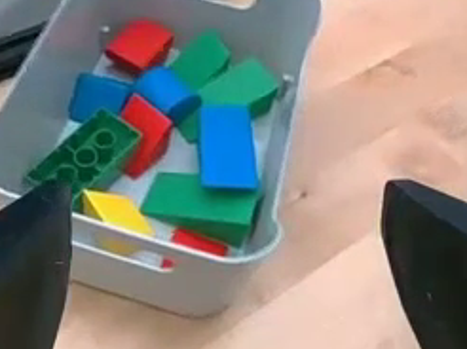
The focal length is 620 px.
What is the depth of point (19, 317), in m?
0.082
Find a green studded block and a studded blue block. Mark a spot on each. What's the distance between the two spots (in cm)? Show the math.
Green studded block: at (204, 59), depth ≈ 40.3 cm
Studded blue block: at (160, 86), depth ≈ 38.2 cm
Offset in the image plane ≈ 3.4 cm
Depth offset = 40.3 − 38.2 = 2.1 cm
Distance = √(offset in the image plane² + depth offset²) = √(3.4² + 2.1²) = 4.0 cm
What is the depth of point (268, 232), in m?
0.287
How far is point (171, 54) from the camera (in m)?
0.422
